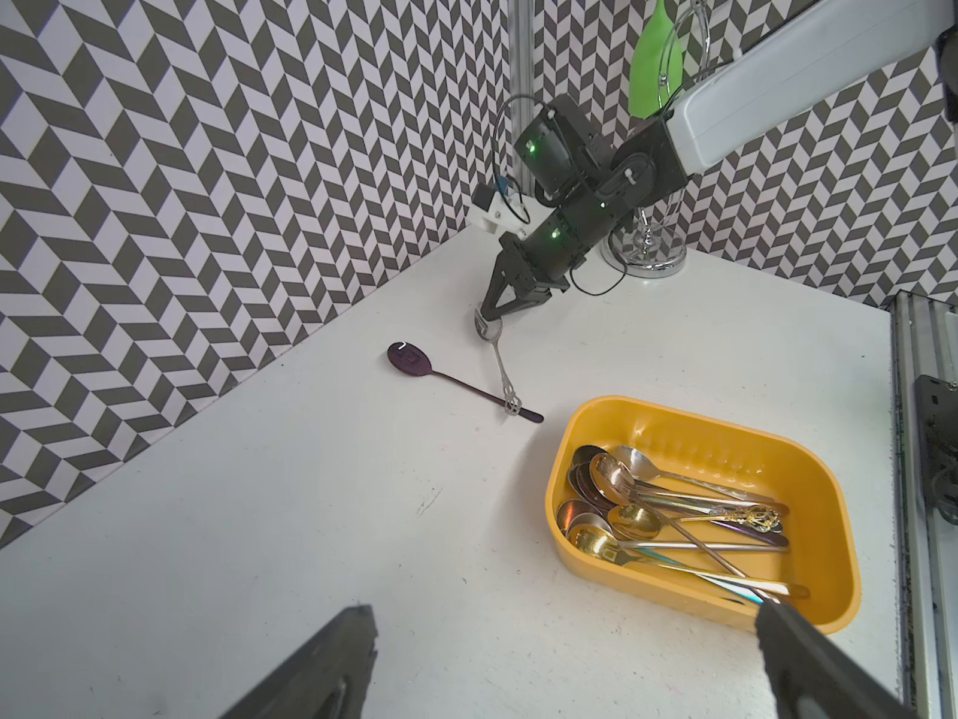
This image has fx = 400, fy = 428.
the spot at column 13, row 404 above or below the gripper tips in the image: above
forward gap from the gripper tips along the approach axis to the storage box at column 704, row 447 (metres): 0.278
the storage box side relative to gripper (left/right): right
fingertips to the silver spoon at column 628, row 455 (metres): 0.329
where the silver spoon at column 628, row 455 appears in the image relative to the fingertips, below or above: above
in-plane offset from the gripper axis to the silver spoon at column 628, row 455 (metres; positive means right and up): [0.093, -0.161]
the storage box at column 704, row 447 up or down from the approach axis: down
